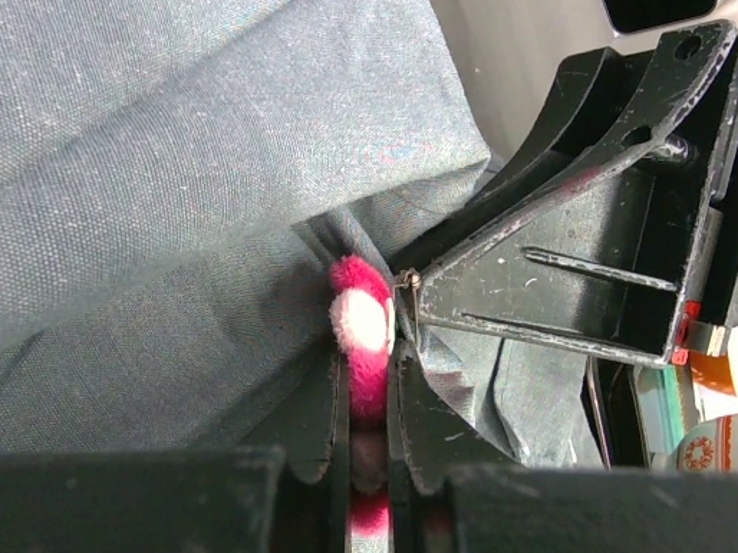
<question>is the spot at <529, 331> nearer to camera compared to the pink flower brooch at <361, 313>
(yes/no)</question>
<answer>no</answer>
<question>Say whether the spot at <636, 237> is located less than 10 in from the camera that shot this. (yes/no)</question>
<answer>yes</answer>
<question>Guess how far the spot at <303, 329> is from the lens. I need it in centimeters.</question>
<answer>About 14.2 cm from the camera.</answer>
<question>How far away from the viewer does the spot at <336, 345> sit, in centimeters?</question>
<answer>13.5 cm.</answer>
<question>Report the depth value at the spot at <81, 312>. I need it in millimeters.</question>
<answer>Estimated at 99 mm.</answer>
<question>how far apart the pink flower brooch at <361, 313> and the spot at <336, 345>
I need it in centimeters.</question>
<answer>About 1.4 cm apart.</answer>
